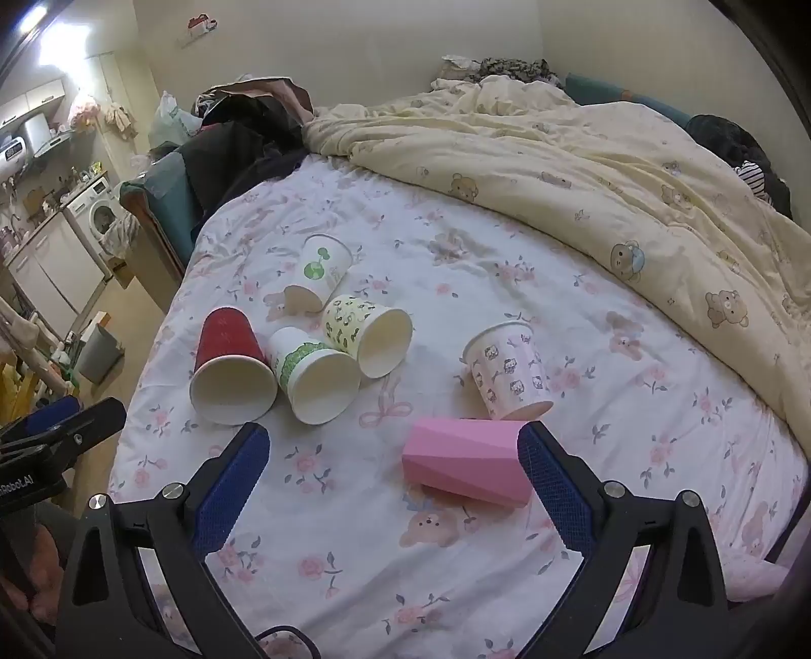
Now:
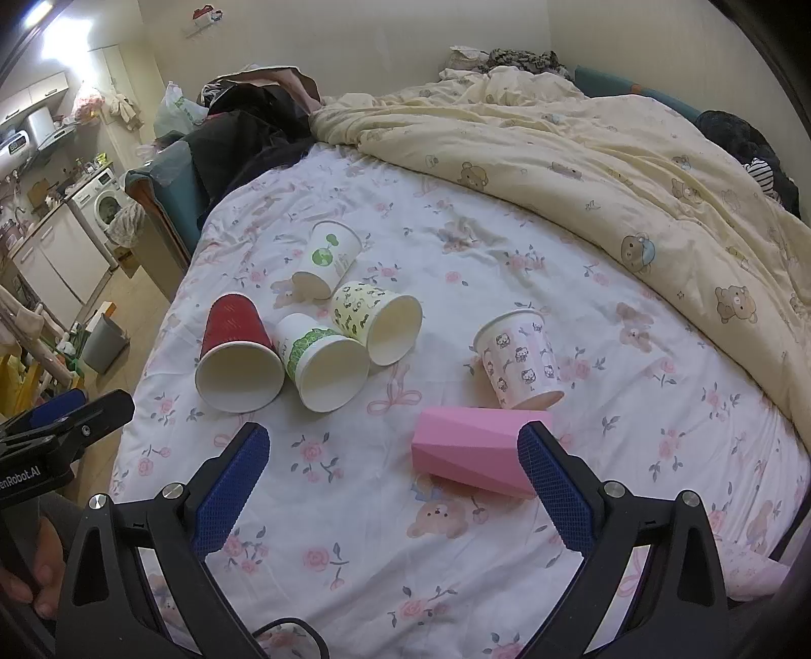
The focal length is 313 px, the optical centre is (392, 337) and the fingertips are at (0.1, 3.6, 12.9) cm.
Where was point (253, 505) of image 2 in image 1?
[248, 515]
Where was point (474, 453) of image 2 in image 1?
[465, 463]
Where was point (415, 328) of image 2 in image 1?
[406, 341]
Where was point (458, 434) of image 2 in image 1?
[447, 446]
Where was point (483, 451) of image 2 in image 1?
[474, 462]
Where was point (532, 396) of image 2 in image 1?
[522, 406]
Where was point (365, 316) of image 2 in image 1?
[356, 330]
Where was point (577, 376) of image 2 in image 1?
[566, 385]
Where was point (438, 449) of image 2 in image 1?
[429, 460]
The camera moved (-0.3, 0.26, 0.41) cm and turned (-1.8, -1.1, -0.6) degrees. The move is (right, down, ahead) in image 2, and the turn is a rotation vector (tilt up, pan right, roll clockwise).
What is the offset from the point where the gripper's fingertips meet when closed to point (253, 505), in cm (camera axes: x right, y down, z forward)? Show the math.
Same point in image 1: (248, 515)
Lens distortion: too large to triangulate
Estimated depth ≈ 22.3 cm
Right of the camera ≈ -12.0 cm
Down from the camera ≈ 14.5 cm
From the fingertips = (right, down, depth) − fingertips = (-12.0, 14.5, 22.3) − (0.1, 3.6, 12.9) = (-12.1, 10.9, 9.4) cm
Is that point where the fingertips would close? no
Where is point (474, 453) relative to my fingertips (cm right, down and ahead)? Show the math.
Same point in image 1: (465, 463)
Lens distortion: small
With the camera's turn undone = (465, 463) rotated by (1.8, 1.1, 0.6) degrees = (469, 453)
Parallax in x = 469 − 474 = -5 px, too small to triangulate
Estimated depth ≈ 18.8 cm
Right of the camera ≈ 5.3 cm
Down from the camera ≈ 7.5 cm
From the fingertips = (right, down, depth) − fingertips = (5.3, 7.5, 18.8) − (0.1, 3.6, 12.9) = (5.2, 3.9, 5.9) cm
Is that point where the fingertips would close? no
